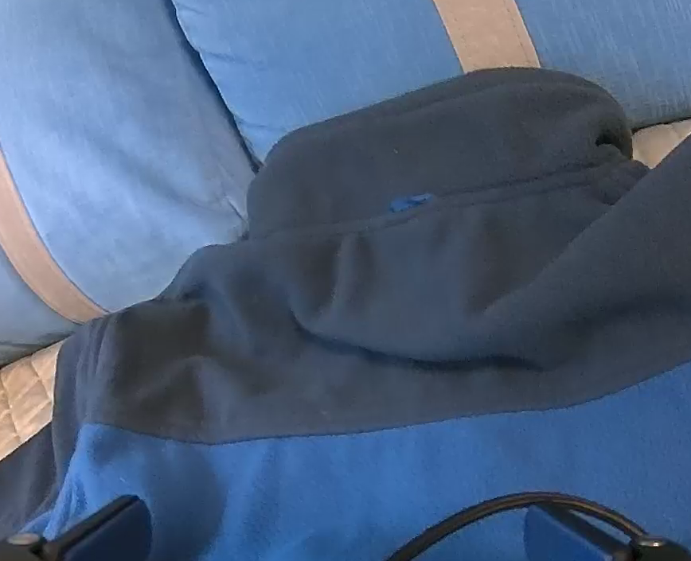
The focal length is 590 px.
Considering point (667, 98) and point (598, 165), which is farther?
point (667, 98)

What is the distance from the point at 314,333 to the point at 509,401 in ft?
0.351

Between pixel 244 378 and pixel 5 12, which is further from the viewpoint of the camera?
pixel 5 12

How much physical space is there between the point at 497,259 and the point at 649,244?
0.065 meters

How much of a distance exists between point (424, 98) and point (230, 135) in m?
0.160

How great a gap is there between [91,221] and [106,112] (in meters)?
0.082

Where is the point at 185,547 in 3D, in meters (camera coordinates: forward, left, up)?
(0.229, 0.070, -0.113)

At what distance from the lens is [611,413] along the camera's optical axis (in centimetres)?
19.8

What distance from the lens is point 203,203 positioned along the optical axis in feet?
1.303

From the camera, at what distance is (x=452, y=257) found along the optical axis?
9.96 inches

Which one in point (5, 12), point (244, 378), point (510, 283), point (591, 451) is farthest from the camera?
point (5, 12)

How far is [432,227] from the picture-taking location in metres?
0.267

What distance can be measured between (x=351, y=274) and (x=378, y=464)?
0.097m

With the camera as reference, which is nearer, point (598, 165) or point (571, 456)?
point (571, 456)

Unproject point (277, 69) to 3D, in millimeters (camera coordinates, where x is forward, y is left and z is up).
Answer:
(349, 41, 131)

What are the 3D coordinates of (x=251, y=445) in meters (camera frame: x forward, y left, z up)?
(0.261, 0.043, -0.075)

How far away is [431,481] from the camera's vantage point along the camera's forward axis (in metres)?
0.211

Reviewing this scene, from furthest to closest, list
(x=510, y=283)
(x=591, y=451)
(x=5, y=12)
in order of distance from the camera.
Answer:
(x=5, y=12) → (x=510, y=283) → (x=591, y=451)

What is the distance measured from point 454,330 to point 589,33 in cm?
18.9

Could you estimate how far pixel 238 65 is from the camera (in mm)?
358

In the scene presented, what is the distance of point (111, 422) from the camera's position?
0.850 ft

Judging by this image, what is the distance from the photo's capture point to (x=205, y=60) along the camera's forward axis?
0.371 m

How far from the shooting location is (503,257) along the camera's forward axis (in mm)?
240
